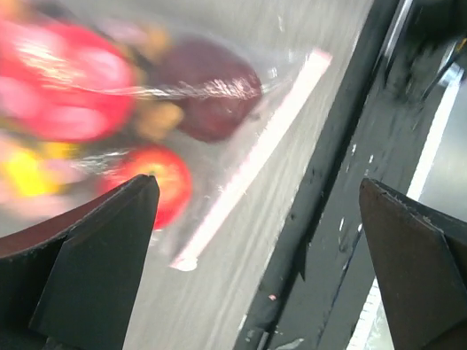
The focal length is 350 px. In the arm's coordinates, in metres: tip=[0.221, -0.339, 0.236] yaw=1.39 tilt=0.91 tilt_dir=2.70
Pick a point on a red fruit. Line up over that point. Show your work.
Red fruit: pixel (62, 80)
Spot straight below the gripper: (190, 154)
Error right in the picture ≈ -0.093 m
Error up in the picture ≈ 0.054 m
Picture right, in the arm's axes = (cos(yaw), sin(yaw)) = (cos(1.39), sin(1.39)) = (0.180, 0.984)
Picture up, in the arm's axes = (-sin(yaw), cos(yaw)) = (-0.984, 0.180)
Move = error right · picture right + error up · picture up = -0.093 · (0.180, 0.984) + 0.054 · (-0.984, 0.180) = (-0.070, -0.082) m
Goal = tip + move = (0.221, -0.339) + (-0.070, -0.082) = (0.151, -0.421) m
Distance to move = √((-0.070)² + (-0.082)²) = 0.108 m
Lined up before moving (within 0.02 m)? 0.108 ≥ 0.02, so no
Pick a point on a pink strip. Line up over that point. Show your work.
Pink strip: pixel (315, 66)
Spot straight below the gripper: (190, 154)
Error right in the picture ≈ 0.093 m
Error up in the picture ≈ 0.079 m
Picture right, in the arm's axes = (cos(yaw), sin(yaw)) = (cos(1.39), sin(1.39)) = (0.180, 0.984)
Picture up, in the arm's axes = (-sin(yaw), cos(yaw)) = (-0.984, 0.180)
Move = error right · picture right + error up · picture up = 0.093 · (0.180, 0.984) + 0.079 · (-0.984, 0.180) = (-0.061, 0.106) m
Goal = tip + move = (0.221, -0.339) + (-0.061, 0.106) = (0.160, -0.233) m
Distance to move = √((-0.061)² + 0.106²) = 0.122 m
Lined up before moving (within 0.02 m)? 0.122 ≥ 0.02, so no
